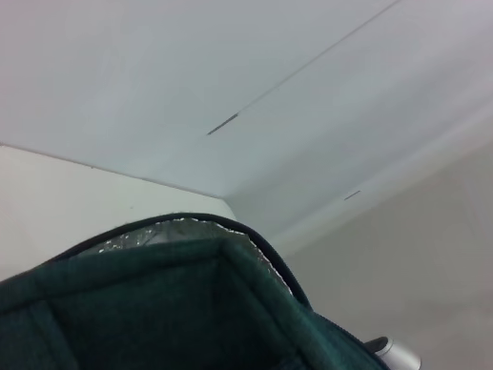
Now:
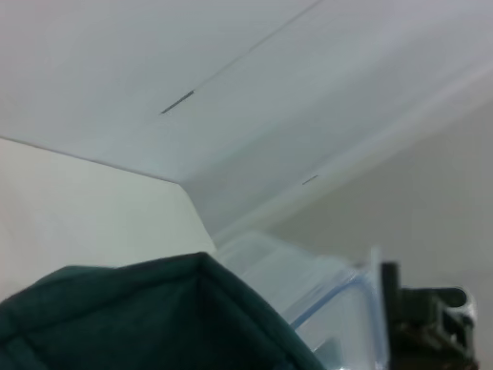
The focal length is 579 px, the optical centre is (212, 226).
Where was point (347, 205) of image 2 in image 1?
[389, 220]
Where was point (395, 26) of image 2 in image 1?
[434, 50]
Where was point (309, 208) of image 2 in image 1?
[350, 223]
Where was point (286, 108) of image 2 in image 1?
[327, 127]
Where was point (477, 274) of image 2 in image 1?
out of view
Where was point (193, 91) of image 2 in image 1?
[237, 113]
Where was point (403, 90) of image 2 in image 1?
[445, 109]
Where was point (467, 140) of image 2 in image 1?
out of view
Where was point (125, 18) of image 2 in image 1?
[177, 51]
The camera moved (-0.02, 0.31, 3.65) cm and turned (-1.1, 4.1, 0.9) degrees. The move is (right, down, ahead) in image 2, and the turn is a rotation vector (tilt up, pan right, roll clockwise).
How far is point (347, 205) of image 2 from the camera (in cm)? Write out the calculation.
Same point in image 1: (389, 220)
Lens distortion: small
Without the rotation = (389, 220) rotated by (1.1, -4.1, -0.9) degrees = (344, 207)
Parallax in x = 344 - 347 = -3 px, too small to triangulate
Depth: about 145.0 cm
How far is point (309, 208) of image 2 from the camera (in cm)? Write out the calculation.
Same point in image 1: (350, 223)
Lens distortion: small
Without the rotation = (350, 223) rotated by (1.1, -4.1, -0.9) degrees = (307, 210)
Parallax in x = 307 - 309 = -2 px, too small to triangulate
Depth: about 147.5 cm
